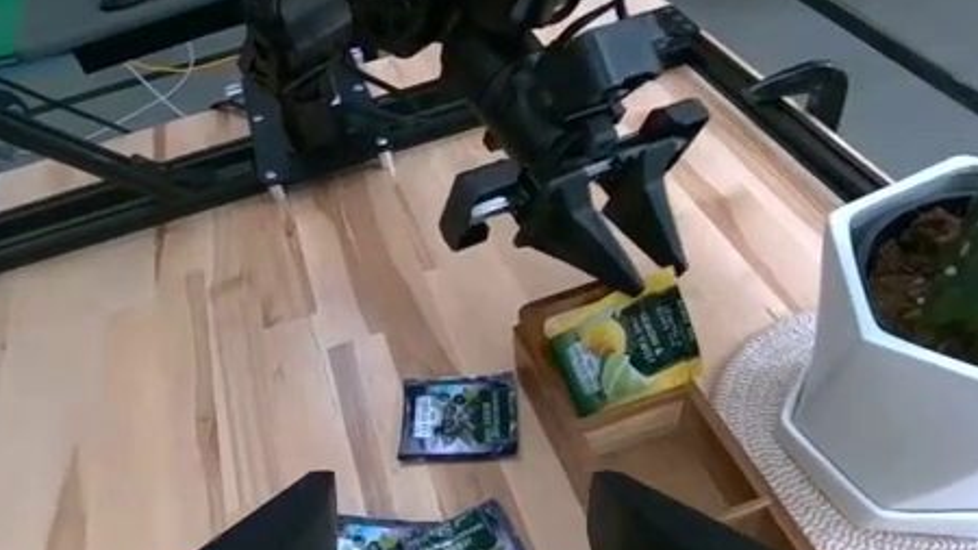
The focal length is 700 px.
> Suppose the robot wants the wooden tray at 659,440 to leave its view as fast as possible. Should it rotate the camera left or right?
left
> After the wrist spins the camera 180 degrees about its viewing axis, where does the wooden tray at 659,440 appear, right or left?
left
